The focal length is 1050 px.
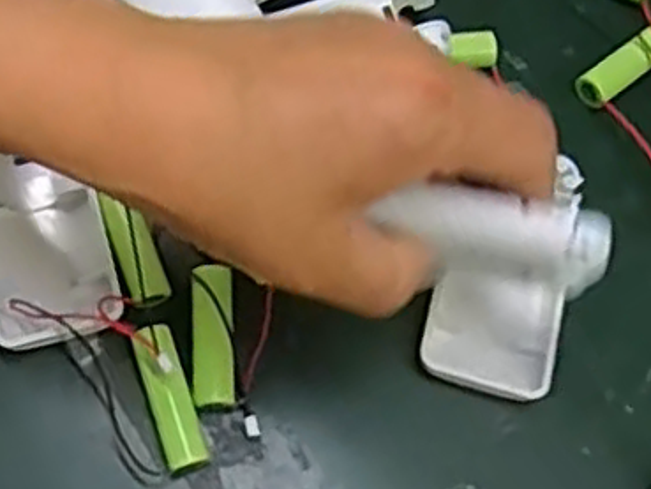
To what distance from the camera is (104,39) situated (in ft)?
0.856

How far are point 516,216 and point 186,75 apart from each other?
10.5cm

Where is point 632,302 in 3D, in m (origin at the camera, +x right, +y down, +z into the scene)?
(0.112, 0.021, 0.397)

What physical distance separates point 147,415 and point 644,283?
0.189 meters

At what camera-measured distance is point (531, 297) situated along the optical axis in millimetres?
383

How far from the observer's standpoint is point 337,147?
265 mm

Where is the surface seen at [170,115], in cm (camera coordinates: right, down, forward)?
(-3.9, -3.2, 25.7)

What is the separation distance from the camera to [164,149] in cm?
25.8

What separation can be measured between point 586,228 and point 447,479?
10.7cm

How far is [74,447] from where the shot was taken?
359mm

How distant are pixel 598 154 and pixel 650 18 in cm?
6.4

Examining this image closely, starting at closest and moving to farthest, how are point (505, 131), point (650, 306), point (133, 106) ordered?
1. point (133, 106)
2. point (505, 131)
3. point (650, 306)

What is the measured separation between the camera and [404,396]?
374mm

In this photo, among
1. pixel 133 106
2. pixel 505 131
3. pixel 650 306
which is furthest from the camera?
pixel 650 306

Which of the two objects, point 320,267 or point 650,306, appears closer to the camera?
point 320,267

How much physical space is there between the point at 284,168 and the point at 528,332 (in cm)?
15.4

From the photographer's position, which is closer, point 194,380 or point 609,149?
point 194,380

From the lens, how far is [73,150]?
10.25 inches

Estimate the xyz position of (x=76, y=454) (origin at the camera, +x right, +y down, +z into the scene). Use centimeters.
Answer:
(-8.6, 7.2, 35.8)

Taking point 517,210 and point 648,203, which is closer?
point 517,210

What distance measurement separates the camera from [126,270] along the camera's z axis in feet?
1.180

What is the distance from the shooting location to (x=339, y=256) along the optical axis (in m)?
0.280

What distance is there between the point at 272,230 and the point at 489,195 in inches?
2.73
